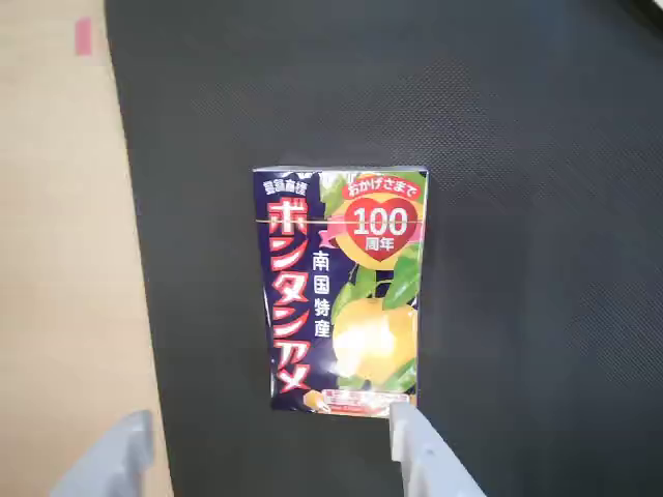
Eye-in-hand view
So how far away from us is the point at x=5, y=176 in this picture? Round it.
18 cm from the camera.
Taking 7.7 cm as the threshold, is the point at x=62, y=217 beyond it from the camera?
yes
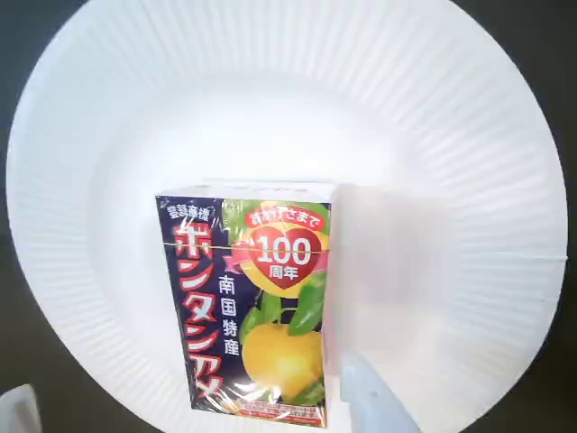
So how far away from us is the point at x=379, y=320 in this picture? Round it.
16 cm from the camera.
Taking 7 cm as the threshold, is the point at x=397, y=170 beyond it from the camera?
yes
